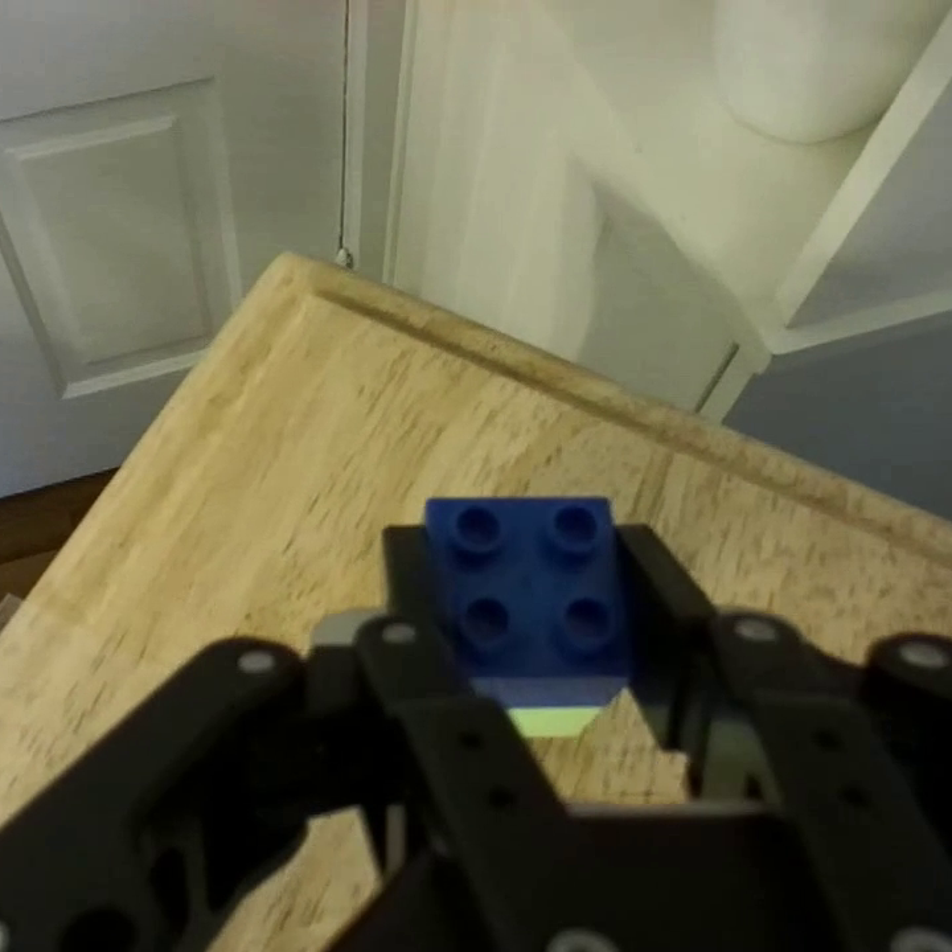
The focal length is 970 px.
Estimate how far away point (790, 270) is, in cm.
31.4
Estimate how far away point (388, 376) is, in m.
0.222
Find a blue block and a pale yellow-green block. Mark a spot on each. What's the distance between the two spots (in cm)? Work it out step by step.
Blue block: at (520, 550), depth ≈ 15.9 cm
Pale yellow-green block: at (567, 725), depth ≈ 16.8 cm
Difference across the image ≈ 3.2 cm
Depth difference = 16.8 - 15.9 = 0.9 cm
Distance = sqrt(difference across the image^2 + depth difference^2) = sqrt(3.2^2 + 0.9^2) = 3.3 cm
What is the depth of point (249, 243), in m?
0.944
